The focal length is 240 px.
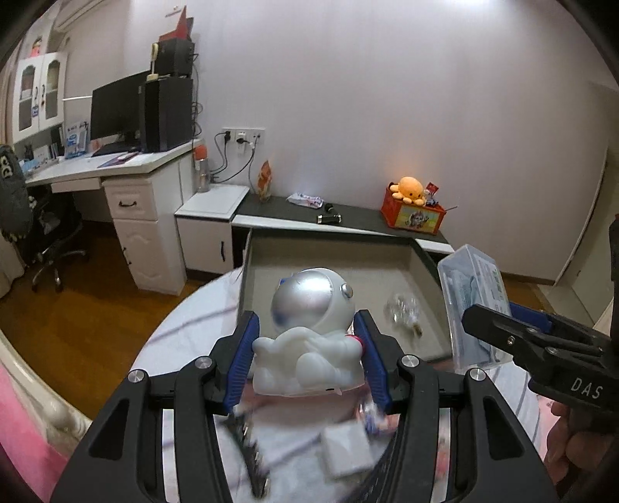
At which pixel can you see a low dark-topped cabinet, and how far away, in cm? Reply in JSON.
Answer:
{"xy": [348, 217], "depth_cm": 125.3}

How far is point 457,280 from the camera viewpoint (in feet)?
0.461

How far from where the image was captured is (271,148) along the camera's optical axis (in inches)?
48.07

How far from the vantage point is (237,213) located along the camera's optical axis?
1.140m

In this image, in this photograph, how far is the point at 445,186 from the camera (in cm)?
129.1

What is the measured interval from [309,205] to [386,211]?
0.447m

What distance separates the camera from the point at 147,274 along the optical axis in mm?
1081

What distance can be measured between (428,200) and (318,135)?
0.740m

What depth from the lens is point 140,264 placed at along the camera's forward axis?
1040mm

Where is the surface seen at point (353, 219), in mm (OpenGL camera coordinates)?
(260, 189, -1240)

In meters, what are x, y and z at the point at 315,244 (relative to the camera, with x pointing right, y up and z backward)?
(0.019, 0.016, -0.378)

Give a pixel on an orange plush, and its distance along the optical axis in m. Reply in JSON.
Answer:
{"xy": [410, 188], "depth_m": 1.117}

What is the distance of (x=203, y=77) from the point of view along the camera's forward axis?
0.961 metres

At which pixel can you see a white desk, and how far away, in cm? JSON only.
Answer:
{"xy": [116, 171], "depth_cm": 73.5}

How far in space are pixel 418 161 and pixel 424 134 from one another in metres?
0.176

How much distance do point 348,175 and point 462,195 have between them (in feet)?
2.657

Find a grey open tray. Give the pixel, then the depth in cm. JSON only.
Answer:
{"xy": [333, 252], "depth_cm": 38.9}

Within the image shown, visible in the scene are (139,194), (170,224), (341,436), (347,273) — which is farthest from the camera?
(170,224)

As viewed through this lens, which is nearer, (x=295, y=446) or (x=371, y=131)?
(x=295, y=446)

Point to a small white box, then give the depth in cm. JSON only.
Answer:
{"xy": [344, 449], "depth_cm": 15.4}

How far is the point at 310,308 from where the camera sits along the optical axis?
0.109 meters

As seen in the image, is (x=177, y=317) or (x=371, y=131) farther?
(x=371, y=131)
